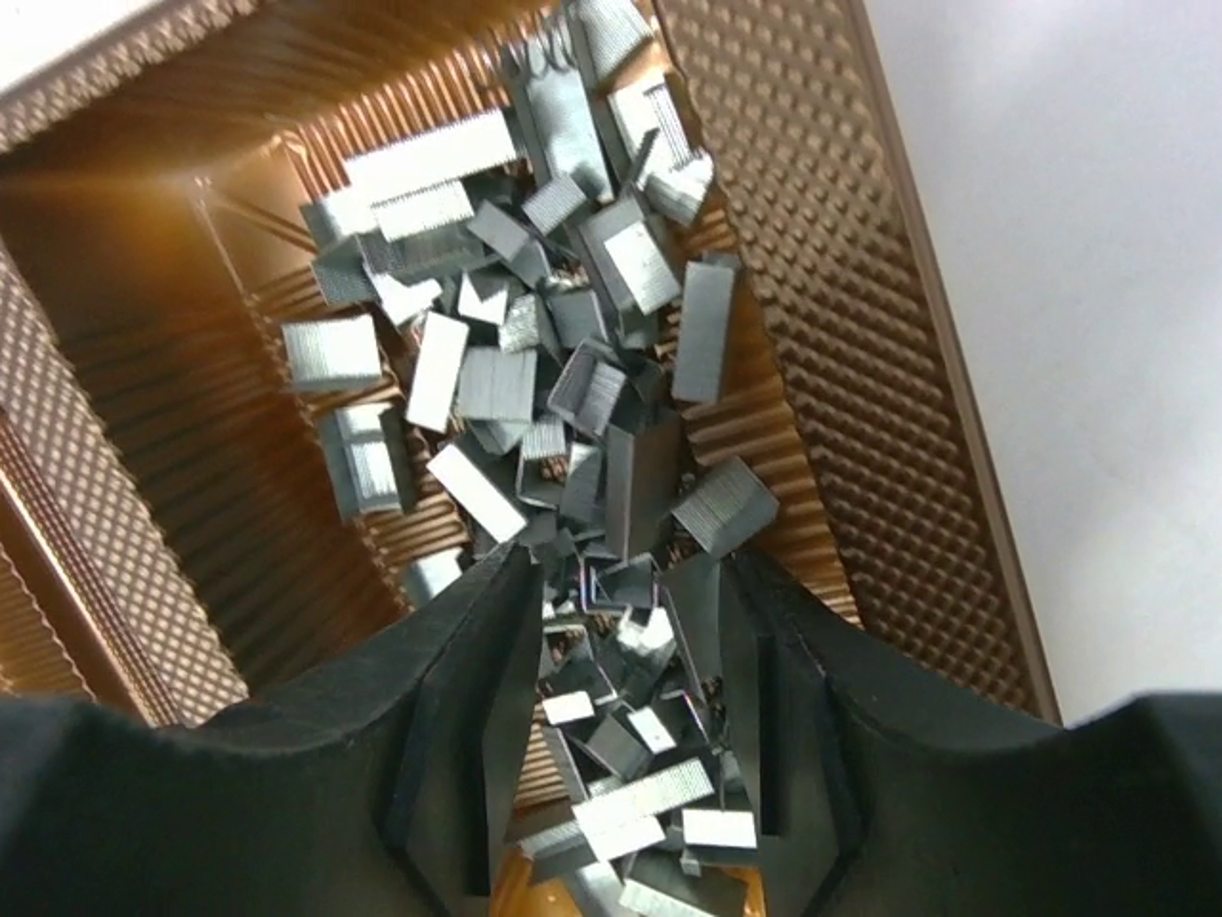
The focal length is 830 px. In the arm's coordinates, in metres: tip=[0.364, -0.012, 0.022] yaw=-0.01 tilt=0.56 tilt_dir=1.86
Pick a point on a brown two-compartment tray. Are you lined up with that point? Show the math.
Brown two-compartment tray: at (102, 549)
Spot straight below the gripper: (628, 558)
Error right in the image ≈ -0.080 m
Error up in the image ≈ 0.008 m
Image right, in the arm's axes = (cos(yaw), sin(yaw)) = (cos(-0.01), sin(-0.01)) = (1.000, -0.010)
Image up, in the arm's axes = (-sin(yaw), cos(yaw)) = (0.010, 1.000)
Move = error right × image right + error up × image up = -0.080 × (1.000, -0.010) + 0.008 × (0.010, 1.000) = (-0.080, 0.009) m
New position = tip + move = (0.364, -0.012) + (-0.080, 0.009) = (0.284, -0.003) m
Distance to move = √((-0.080)² + 0.009²) = 0.081 m
Lined up (within 0.02 m)? 0.081 ≥ 0.02, so no
